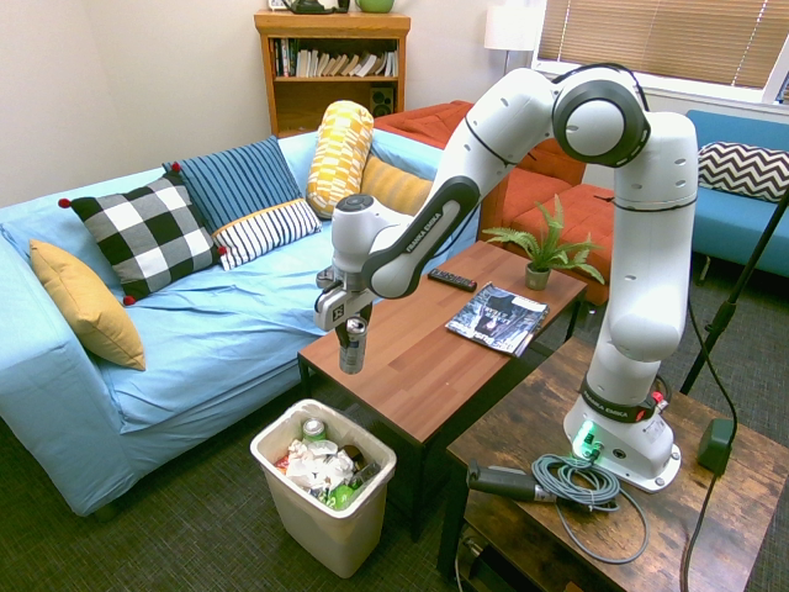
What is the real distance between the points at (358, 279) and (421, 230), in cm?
21.3
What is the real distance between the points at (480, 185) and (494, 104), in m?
0.12
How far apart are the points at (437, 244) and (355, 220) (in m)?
0.16
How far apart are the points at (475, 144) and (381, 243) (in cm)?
23.0
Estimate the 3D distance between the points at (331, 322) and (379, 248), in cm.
20.8
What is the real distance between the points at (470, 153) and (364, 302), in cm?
41.2
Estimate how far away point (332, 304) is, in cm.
94.6
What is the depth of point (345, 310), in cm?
99.3
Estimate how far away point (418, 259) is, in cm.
80.7
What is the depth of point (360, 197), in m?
0.89
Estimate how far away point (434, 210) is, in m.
0.76
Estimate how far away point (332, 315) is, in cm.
96.3
